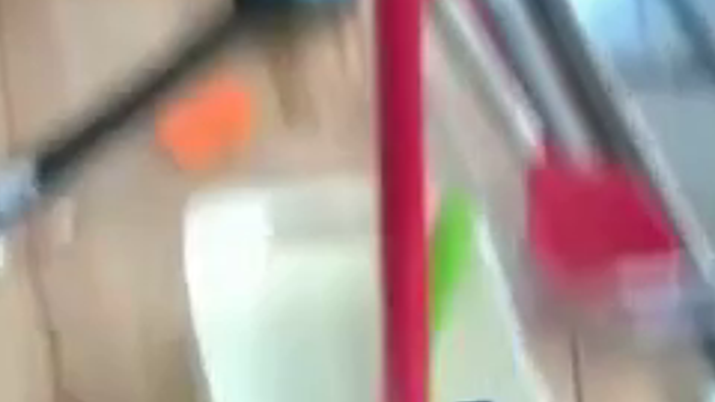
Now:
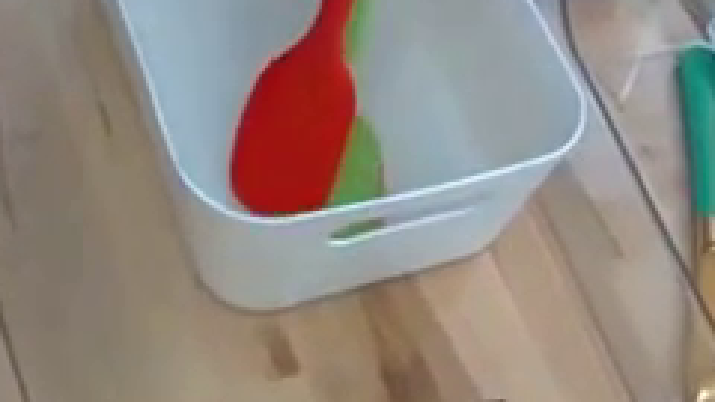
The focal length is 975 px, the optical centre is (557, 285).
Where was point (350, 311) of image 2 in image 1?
out of view
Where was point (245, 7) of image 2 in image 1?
[309, 382]
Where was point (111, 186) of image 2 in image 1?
out of view
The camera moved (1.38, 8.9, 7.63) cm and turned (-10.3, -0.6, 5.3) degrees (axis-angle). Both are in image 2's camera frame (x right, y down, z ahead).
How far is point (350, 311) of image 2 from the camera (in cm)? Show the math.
Same point in image 1: out of view, so can't triangulate
Estimated depth ≈ 36.6 cm
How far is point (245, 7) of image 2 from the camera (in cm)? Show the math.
Same point in image 1: (309, 382)
Lens distortion: small
With the camera's turn undone = (309, 382) rotated by (10.3, 0.6, -5.3) degrees = (323, 228)
Disparity in y = 228 - 7 = 221 px
Pixels from centre = 228 - 285 = -57 px
Depth = (focal length · move down - pixels from centre · move ahead) / disparity = (975 · 8.9 - (-57) · 7.63) / 221 = (8677.5 - (-434.91)) / 221 = 9112.41 / 221 = 41.2 cm
